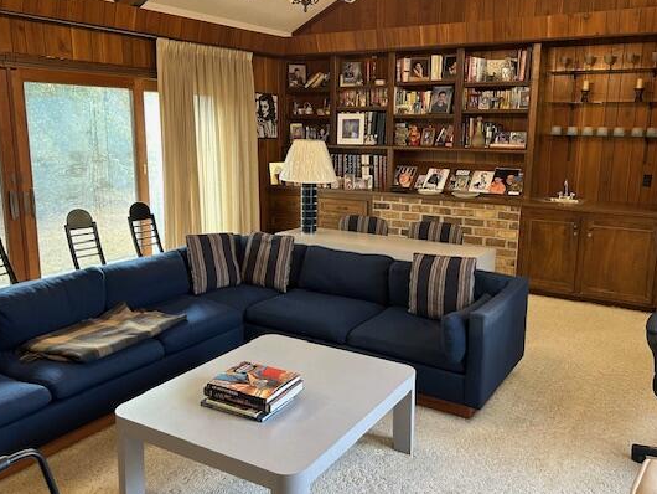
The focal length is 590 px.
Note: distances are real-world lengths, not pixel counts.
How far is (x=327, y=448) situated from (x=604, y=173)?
14.3ft

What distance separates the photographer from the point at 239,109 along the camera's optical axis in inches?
236

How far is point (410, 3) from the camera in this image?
6.00m

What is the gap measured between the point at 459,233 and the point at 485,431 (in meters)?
1.90

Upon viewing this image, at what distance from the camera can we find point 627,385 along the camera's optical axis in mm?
3482

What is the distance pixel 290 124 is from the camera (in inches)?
266

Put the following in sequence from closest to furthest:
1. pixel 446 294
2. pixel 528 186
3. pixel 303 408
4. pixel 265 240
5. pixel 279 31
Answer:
pixel 303 408, pixel 446 294, pixel 265 240, pixel 528 186, pixel 279 31

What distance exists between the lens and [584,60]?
5.24m

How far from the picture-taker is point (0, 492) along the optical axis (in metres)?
2.51

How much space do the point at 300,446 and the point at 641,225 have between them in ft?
12.5

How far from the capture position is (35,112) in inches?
177

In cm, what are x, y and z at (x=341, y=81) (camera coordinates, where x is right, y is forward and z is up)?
(14, 633, 179)

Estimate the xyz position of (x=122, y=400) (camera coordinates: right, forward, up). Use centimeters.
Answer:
(-106, 307, -79)

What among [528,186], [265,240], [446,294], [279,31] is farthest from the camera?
[279,31]

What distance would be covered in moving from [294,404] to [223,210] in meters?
3.83

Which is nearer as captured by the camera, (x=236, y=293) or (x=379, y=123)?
(x=236, y=293)

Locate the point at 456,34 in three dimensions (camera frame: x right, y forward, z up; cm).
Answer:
(120, 542, 198)

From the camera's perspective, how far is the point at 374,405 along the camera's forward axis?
2.41 metres

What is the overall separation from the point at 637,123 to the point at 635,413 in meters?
3.03

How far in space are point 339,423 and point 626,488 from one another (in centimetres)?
132

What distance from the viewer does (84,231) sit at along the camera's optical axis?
5186 millimetres

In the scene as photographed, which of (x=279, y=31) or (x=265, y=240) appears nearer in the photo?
(x=265, y=240)

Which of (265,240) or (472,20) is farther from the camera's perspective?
(472,20)
